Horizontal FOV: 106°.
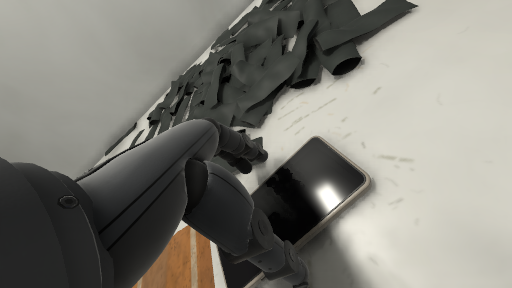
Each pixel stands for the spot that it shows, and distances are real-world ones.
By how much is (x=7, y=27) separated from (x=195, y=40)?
504 millimetres

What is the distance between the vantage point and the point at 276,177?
20.9 centimetres

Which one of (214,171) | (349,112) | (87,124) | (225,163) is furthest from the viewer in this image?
(87,124)

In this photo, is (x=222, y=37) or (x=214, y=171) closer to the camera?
(x=214, y=171)

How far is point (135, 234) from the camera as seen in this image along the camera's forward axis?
0.179ft

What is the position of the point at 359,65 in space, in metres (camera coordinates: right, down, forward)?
(0.123, -0.094, 0.231)

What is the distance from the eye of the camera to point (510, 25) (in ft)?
0.51

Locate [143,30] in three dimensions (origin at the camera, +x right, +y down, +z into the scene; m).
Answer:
(-0.365, -0.368, 0.627)

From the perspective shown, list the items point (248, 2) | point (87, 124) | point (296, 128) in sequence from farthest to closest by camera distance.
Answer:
1. point (87, 124)
2. point (248, 2)
3. point (296, 128)

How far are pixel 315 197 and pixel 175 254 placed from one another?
0.688ft

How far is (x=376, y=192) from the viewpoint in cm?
15.4

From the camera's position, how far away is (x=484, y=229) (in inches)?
4.41

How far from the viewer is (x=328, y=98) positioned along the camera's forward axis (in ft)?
0.77

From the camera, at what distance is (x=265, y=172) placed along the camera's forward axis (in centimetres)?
23.6

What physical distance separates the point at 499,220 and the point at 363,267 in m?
0.08

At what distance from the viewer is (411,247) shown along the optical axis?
127 millimetres

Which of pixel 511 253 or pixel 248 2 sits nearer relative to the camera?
pixel 511 253

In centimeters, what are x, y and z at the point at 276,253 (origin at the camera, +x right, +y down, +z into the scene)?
(1.2, 6.2, 11.0)

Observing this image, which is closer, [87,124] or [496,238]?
[496,238]

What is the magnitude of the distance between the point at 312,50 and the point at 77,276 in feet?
1.08

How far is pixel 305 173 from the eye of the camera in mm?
190

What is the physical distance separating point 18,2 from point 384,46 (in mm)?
880

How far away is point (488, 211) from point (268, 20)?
390mm
